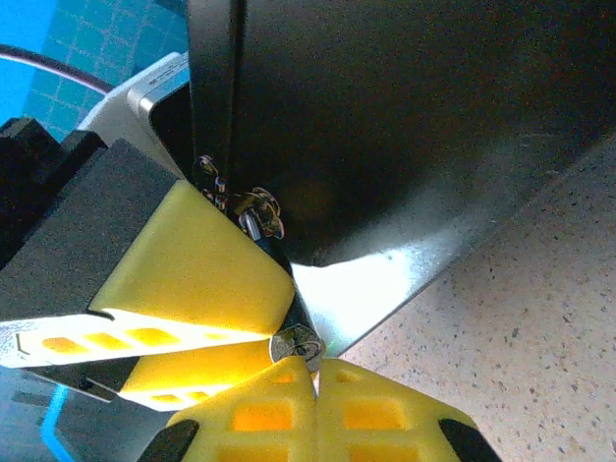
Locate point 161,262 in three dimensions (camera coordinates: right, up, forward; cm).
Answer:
(-3.2, -0.7, 8.3)

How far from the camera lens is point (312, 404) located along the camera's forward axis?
68 millimetres

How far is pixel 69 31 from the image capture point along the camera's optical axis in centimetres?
52.5

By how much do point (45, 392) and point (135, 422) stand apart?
15.5 cm

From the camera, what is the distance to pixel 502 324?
20.8 cm

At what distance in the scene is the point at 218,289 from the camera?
0.283ft

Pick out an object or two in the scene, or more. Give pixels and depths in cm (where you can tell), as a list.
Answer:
- metal key (310, 356)
- tiny dark padlock (297, 342): 9.6 cm
- dark box (408, 114)

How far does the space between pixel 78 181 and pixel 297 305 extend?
0.253 ft

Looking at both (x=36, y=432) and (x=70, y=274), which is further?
(x=36, y=432)

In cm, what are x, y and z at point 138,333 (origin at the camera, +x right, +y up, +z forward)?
(-3.9, -2.3, 8.7)

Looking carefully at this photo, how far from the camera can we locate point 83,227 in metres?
0.090

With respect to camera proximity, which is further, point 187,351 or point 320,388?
point 187,351

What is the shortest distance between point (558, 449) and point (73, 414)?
74.1 cm

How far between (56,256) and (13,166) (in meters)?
0.040

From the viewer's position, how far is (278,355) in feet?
0.315

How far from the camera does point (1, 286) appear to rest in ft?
0.280

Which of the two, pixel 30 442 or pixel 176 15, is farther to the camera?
pixel 30 442

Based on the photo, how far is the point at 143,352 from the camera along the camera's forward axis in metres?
0.092
